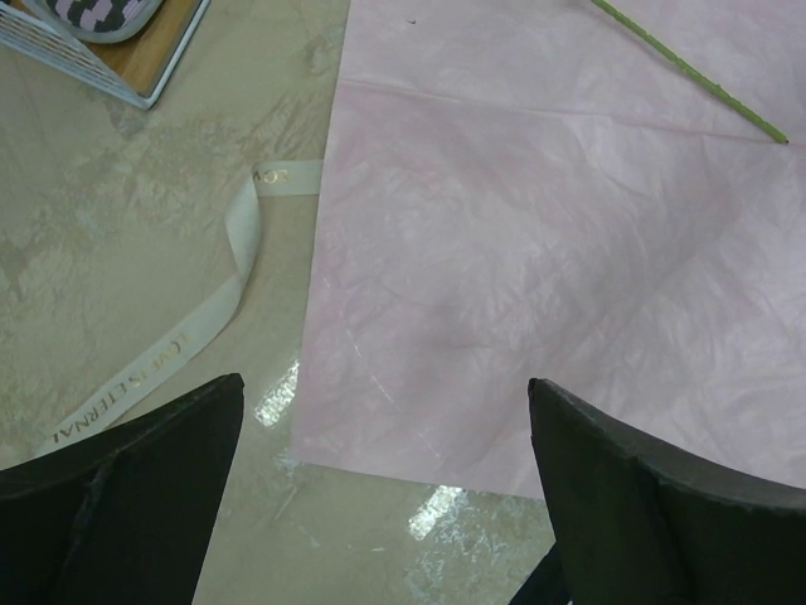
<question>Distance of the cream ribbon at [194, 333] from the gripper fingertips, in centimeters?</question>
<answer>24.1 centimeters</answer>
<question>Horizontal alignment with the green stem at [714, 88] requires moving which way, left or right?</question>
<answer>Right</answer>
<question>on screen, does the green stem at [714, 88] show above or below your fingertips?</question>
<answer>Above</answer>
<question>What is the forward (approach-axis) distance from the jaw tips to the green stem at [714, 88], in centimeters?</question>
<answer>26.3 centimeters</answer>
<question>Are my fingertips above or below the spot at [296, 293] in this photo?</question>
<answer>Below</answer>
